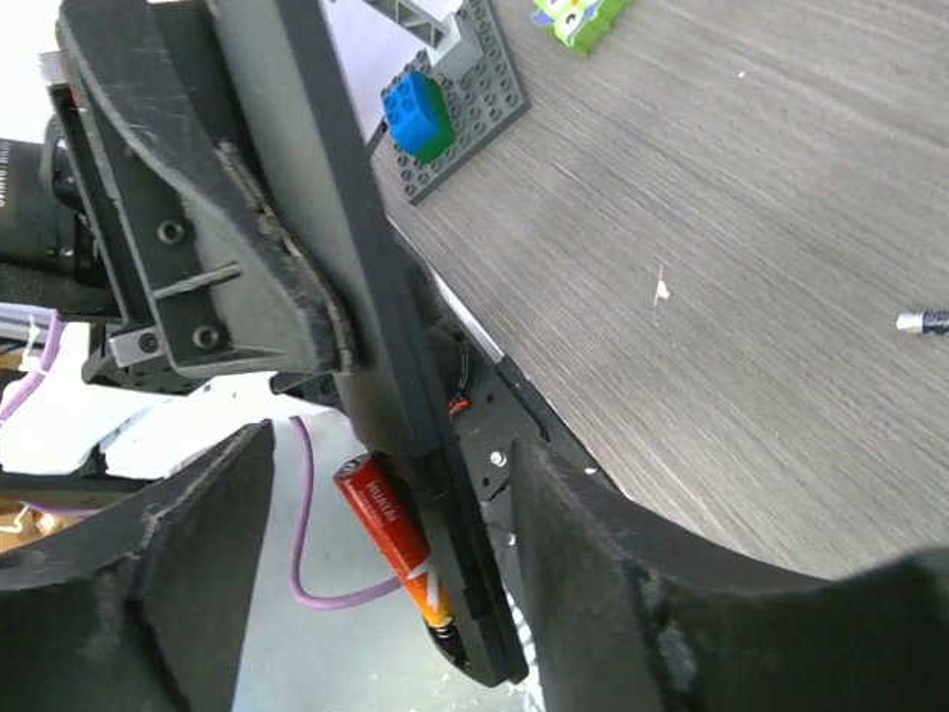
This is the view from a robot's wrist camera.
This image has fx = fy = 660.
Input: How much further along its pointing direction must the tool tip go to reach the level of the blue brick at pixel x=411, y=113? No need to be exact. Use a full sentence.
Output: Counting only the direction the gripper points, the blue brick at pixel x=411, y=113 is ahead of the jaw tips by 39 cm.
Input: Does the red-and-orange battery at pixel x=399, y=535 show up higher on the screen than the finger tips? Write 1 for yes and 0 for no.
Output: 0.
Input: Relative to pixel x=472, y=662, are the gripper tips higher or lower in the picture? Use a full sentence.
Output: In the picture, the gripper tips appear higher than pixel x=472, y=662.
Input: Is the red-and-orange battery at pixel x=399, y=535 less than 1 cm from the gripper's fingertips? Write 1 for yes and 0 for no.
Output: 0
